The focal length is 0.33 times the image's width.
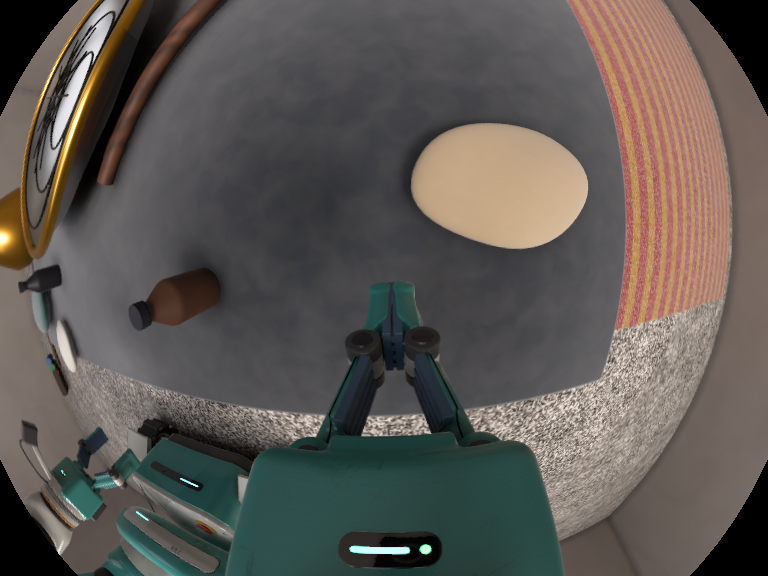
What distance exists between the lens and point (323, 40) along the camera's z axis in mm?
205

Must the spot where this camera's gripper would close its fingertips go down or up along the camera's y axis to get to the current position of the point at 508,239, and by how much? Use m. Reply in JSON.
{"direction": "up", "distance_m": 0.060}

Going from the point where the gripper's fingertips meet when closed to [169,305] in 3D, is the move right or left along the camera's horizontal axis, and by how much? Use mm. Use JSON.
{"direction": "left", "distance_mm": 231}

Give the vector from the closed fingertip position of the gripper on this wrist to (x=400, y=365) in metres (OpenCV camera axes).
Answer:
(0.003, 0.022, -0.022)

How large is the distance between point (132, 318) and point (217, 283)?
0.417ft

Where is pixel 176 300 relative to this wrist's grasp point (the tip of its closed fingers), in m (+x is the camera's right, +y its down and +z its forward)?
(-0.227, 0.000, 0.071)

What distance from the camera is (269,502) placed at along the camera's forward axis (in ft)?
0.12

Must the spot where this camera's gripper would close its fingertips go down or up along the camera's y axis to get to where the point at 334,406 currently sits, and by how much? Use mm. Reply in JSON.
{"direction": "down", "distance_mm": 24}

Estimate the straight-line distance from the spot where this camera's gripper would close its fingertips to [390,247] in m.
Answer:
0.14

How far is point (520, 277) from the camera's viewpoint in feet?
0.89

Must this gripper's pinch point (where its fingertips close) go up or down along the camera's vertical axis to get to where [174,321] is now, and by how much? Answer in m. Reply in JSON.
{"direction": "down", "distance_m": 0.023}

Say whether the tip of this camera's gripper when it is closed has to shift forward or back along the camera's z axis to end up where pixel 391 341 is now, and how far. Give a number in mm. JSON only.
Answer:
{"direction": "back", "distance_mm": 29}

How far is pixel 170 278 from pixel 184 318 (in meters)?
0.05

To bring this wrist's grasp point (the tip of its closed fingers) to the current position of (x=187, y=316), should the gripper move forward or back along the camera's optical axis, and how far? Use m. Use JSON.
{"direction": "forward", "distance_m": 0.091}

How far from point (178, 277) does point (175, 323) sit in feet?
0.17

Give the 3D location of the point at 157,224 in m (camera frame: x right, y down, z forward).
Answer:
(-0.348, -0.097, 0.270)

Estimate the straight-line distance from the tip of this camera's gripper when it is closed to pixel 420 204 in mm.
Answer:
132

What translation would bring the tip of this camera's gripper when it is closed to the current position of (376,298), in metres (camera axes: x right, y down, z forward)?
(-0.009, -0.009, -0.008)

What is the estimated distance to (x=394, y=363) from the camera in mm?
114

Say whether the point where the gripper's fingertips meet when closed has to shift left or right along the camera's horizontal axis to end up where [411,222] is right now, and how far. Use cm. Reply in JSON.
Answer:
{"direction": "right", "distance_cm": 2.4}
